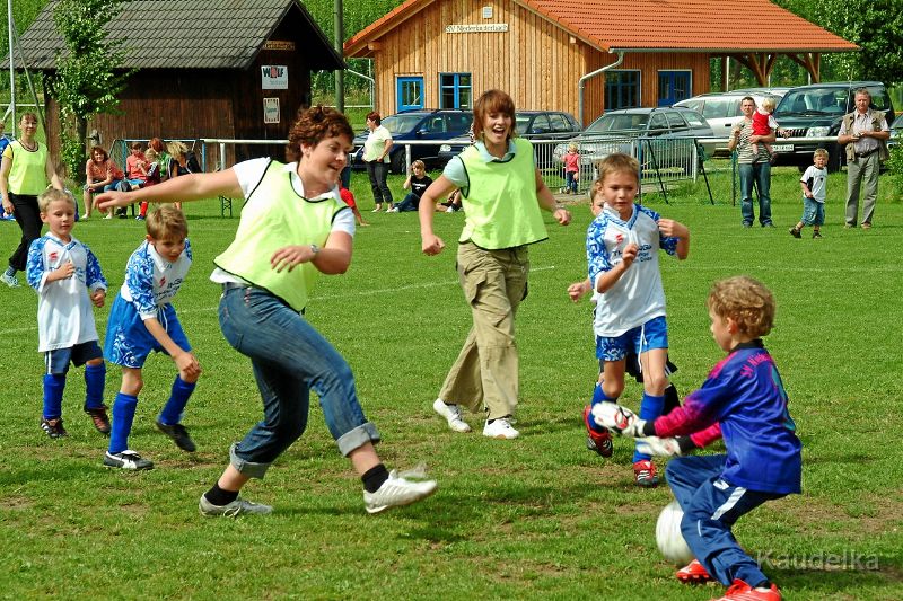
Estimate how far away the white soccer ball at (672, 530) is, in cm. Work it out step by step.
Edge pixels: (667, 504), (681, 567)
True size ≈ 26.3 cm
Apparent size = sqrt((681 - 667)^2 + (567 - 504)^2) = 65 px
Focal length ≈ 1400 px
Distance = focal length * true size / apparent size = 1400 * 26.3 / 65 = 566.5 cm
